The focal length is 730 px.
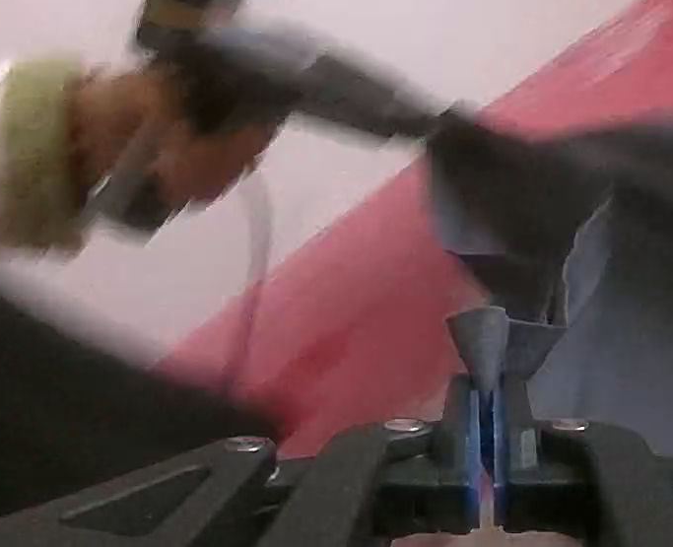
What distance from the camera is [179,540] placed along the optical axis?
72 millimetres

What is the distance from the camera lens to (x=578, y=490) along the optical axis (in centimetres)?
8.9

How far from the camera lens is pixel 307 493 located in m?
0.081

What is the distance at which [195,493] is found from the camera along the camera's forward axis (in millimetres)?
83

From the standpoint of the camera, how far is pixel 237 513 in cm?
8.2

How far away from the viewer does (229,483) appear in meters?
0.084

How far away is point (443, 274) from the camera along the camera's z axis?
0.387 metres
